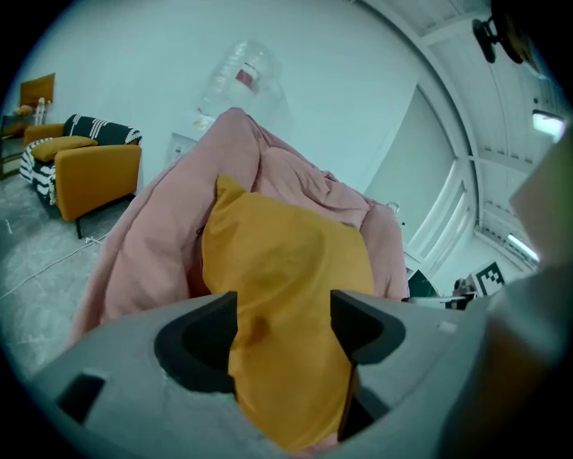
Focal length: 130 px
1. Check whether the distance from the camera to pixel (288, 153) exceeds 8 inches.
yes
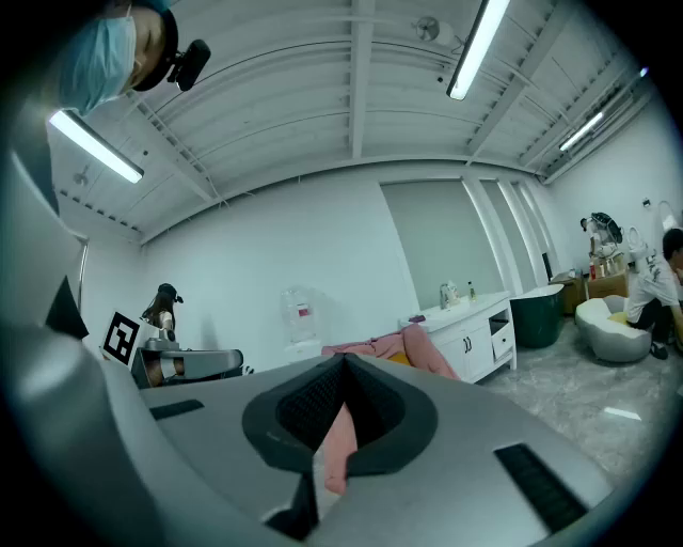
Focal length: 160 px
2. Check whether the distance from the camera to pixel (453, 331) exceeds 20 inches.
yes
